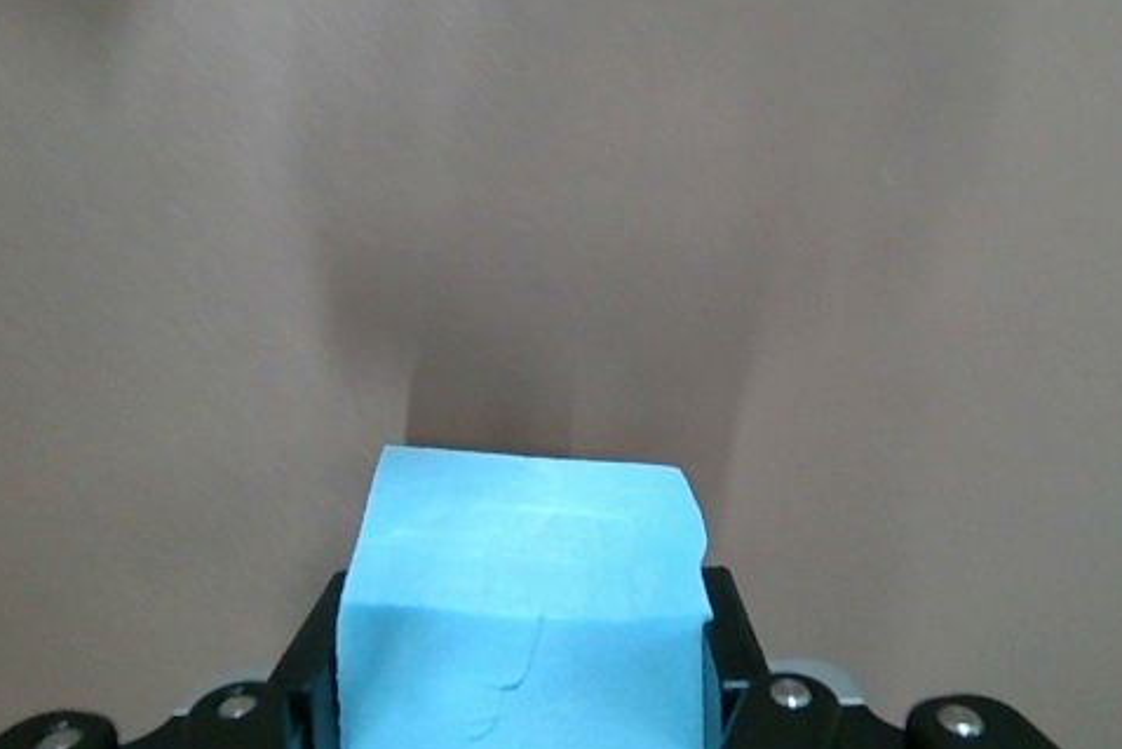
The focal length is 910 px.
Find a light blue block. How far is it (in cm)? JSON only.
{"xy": [526, 609], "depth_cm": 12.7}
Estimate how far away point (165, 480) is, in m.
0.19
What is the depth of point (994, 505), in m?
0.22
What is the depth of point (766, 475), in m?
0.21
